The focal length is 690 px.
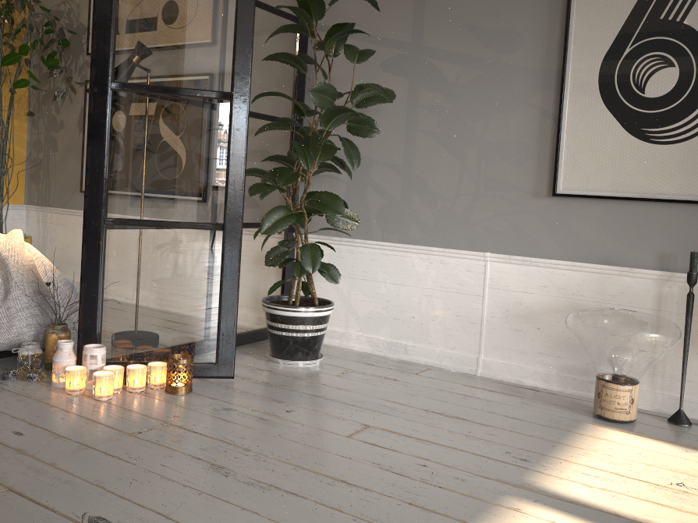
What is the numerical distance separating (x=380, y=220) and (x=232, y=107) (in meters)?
1.12

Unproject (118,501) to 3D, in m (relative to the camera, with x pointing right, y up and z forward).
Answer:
(-0.59, -0.62, 1.82)

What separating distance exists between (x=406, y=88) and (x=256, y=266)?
1234 mm

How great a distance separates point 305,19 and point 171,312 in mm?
1448

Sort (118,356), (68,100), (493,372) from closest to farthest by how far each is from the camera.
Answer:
(118,356), (493,372), (68,100)

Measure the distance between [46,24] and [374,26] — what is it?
2.48 m

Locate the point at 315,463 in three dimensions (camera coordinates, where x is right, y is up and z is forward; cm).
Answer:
(-10, -62, 215)

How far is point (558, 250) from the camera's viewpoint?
3.16 meters

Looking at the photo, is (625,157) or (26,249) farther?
(26,249)

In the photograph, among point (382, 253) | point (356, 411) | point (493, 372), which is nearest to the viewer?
point (356, 411)

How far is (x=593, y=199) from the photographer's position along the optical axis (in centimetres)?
306

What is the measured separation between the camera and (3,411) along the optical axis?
2431 millimetres

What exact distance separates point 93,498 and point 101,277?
3.98 ft

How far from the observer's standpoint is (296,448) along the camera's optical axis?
2265 millimetres

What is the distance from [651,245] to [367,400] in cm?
137

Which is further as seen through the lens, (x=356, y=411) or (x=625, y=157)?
(x=625, y=157)

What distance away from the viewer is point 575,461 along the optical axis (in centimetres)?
231

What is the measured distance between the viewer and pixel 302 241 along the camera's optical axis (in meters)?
3.42

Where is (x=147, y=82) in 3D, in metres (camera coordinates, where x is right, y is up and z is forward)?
(-0.83, 0.74, 2.80)

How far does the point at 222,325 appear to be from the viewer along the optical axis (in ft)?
9.70

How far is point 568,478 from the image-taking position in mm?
2161

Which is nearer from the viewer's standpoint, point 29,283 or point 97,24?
point 97,24

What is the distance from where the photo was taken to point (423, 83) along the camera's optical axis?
3.49 metres
